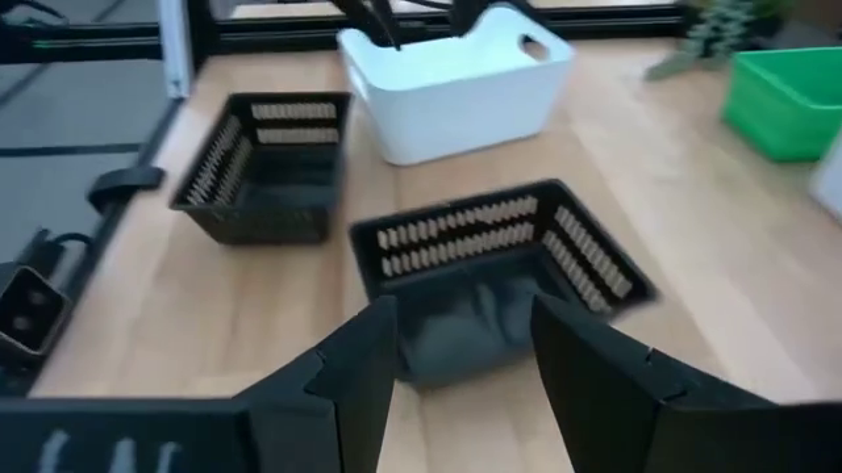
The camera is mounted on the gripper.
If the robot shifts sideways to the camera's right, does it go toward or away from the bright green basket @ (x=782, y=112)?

toward

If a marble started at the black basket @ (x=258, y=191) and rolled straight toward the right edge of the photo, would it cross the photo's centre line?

yes

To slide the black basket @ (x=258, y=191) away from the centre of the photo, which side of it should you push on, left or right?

right

